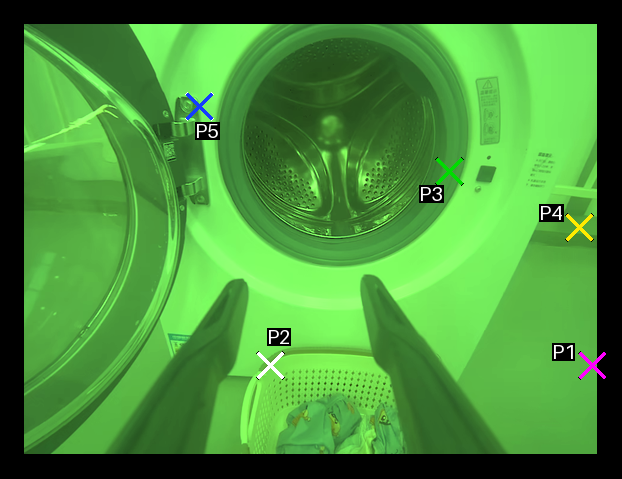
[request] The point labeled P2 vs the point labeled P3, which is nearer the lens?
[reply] The point labeled P3.
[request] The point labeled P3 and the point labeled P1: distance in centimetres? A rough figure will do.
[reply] 73 cm.
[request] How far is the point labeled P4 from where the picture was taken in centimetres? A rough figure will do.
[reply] 133 cm.
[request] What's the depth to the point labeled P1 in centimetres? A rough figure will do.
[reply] 69 cm.
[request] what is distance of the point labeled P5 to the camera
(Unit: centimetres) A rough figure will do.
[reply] 38 cm.
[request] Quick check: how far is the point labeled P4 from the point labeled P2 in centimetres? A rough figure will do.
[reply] 161 cm.
